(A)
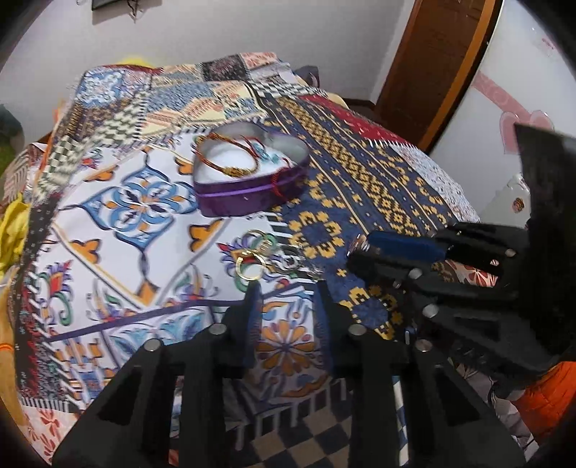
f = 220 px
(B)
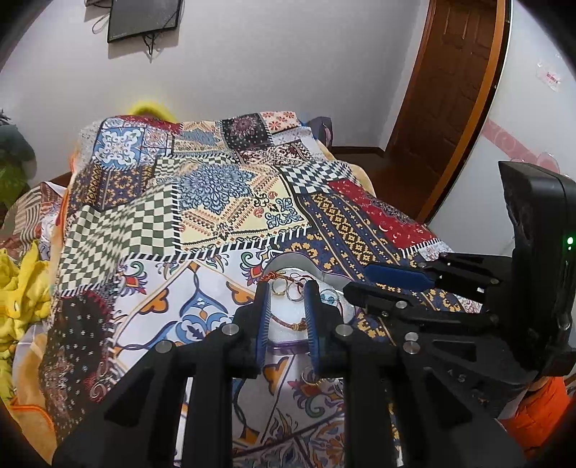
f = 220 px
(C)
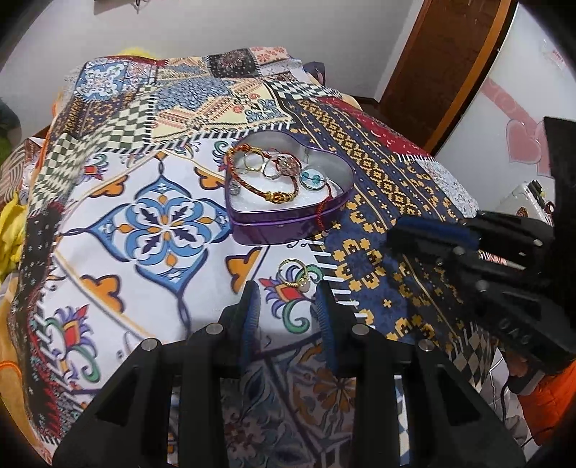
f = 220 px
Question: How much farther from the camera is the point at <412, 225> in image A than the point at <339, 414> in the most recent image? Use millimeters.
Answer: 89

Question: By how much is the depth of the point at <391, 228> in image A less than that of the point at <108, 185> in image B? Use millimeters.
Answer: 167

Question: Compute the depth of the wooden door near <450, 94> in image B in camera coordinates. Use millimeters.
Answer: 1139

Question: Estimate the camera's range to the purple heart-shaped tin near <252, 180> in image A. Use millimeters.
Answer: 149

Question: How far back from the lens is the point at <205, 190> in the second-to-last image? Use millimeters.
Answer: 302

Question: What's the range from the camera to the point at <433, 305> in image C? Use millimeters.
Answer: 139

